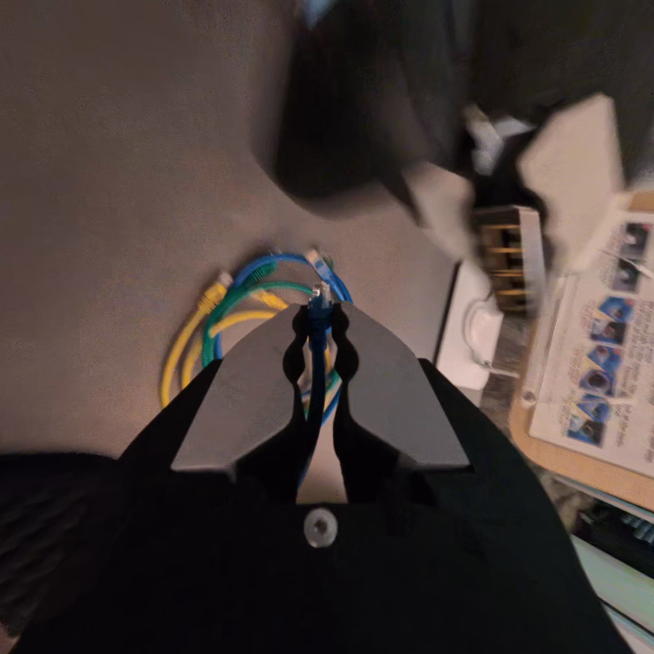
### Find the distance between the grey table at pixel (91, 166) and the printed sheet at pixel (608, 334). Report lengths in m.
0.522

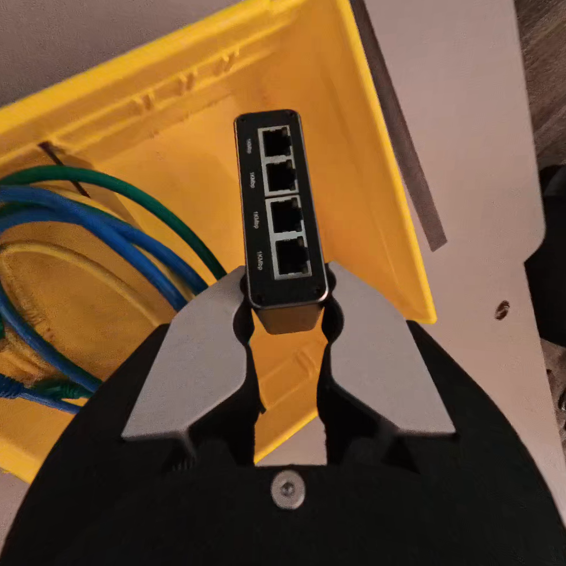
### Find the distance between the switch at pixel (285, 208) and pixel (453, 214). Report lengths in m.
0.297

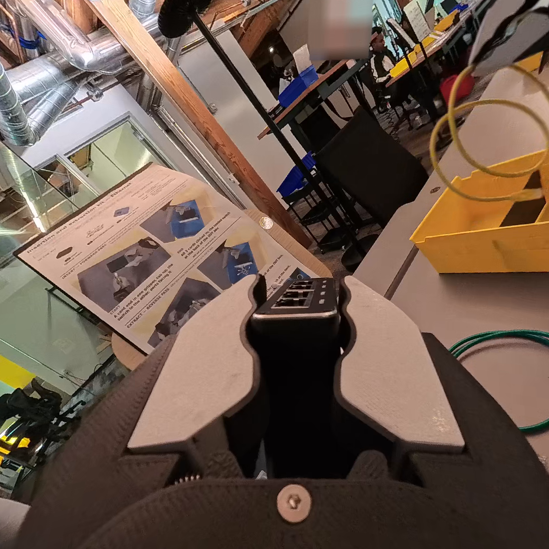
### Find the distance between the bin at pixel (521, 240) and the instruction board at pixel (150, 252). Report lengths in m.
0.562

